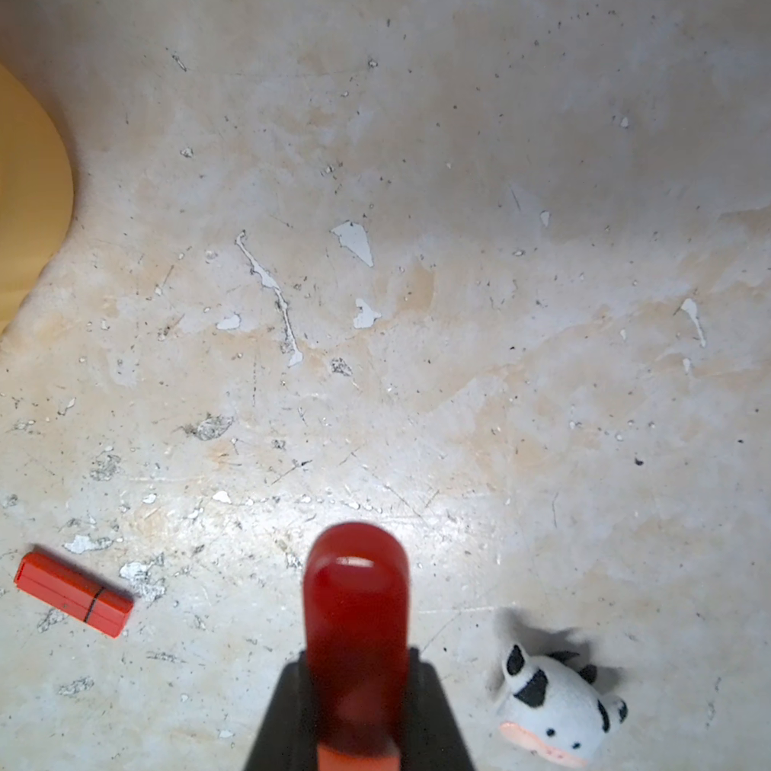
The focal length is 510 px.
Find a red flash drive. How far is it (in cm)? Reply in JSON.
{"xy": [50, 580], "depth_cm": 24.5}
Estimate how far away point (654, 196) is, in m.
0.205
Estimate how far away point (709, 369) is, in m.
0.217
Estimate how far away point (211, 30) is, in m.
0.201
